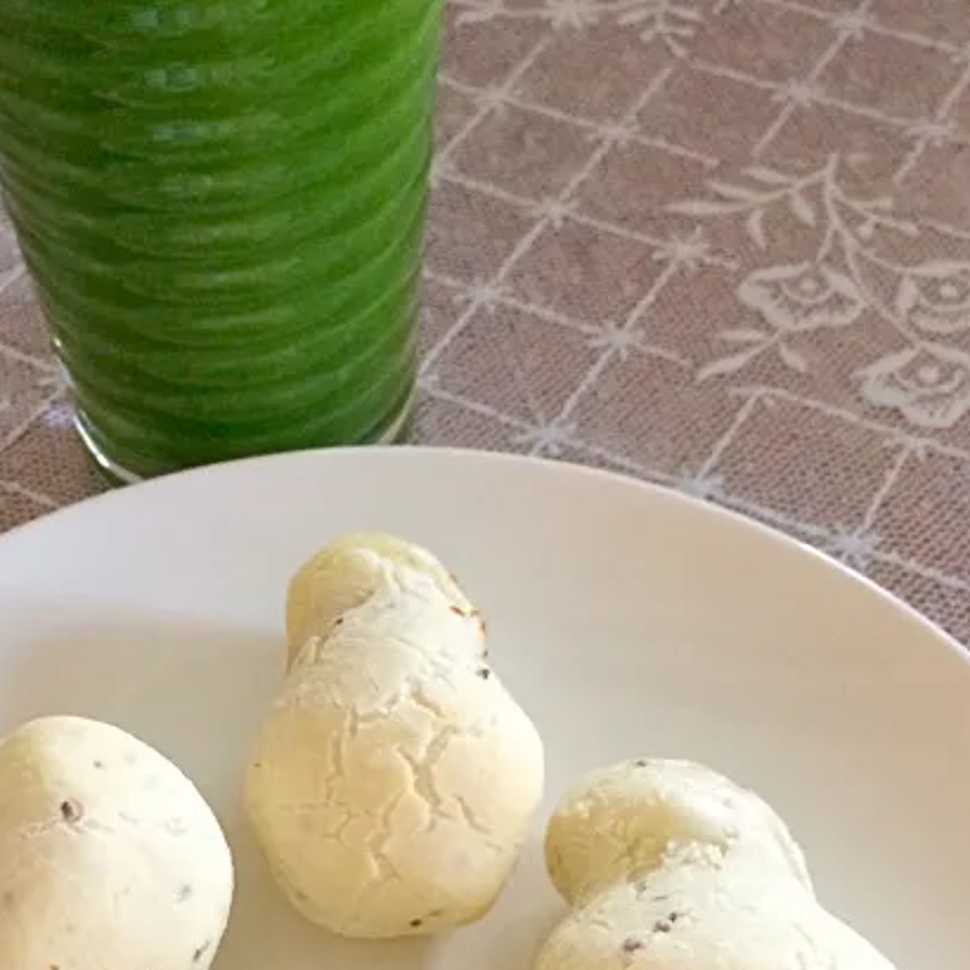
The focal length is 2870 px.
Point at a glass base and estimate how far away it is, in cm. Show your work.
Location: (136, 479)
Endpoints: (88, 455), (410, 427)
Apparent size = √((410 − 88)² + (455 − 427)²) = 323 px
True size ≈ 5.8 cm
Depth = focal length × true size ÷ apparent size = 2870 × 5.8 ÷ 323 = 51.5 cm
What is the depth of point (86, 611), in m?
0.452
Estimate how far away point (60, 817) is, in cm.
39.0
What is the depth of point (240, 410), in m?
0.494
